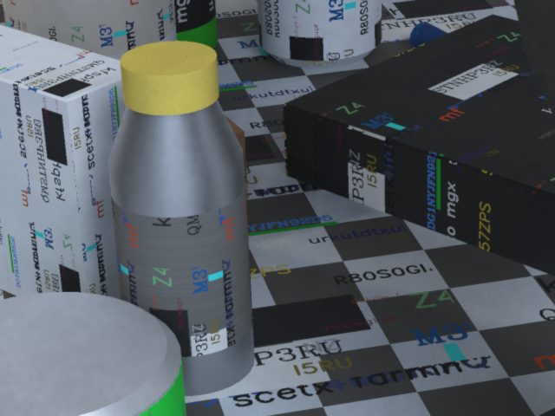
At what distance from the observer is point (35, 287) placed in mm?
593

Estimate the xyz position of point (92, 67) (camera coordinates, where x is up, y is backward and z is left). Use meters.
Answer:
(0.049, -0.568, 0.064)

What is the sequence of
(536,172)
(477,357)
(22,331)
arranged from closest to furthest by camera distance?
(22,331) < (477,357) < (536,172)

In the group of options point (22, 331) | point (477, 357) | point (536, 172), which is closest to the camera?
point (22, 331)

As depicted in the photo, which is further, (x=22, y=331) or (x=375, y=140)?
(x=375, y=140)

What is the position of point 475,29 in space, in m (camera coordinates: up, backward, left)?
(0.081, -0.746, -0.090)

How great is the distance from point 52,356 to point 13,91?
0.351 ft

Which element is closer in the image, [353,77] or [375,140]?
[375,140]

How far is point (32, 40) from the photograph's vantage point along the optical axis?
59.5 cm

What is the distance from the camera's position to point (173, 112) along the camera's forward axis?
1.648ft

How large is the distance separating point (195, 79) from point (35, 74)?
0.281 ft

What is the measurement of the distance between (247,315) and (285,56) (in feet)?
0.907

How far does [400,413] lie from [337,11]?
11.89 inches

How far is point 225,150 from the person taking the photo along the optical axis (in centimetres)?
51.4

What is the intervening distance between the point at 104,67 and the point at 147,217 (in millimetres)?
78

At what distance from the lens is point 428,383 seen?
540 mm

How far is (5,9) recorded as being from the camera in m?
0.726

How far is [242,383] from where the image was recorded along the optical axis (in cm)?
54.5

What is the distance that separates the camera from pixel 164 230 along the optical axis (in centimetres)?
51.3

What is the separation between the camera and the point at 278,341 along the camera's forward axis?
56.8 cm

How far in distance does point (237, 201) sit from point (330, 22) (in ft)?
0.914

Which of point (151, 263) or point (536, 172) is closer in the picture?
point (151, 263)

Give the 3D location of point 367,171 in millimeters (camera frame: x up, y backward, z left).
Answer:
(15, -654, -36)
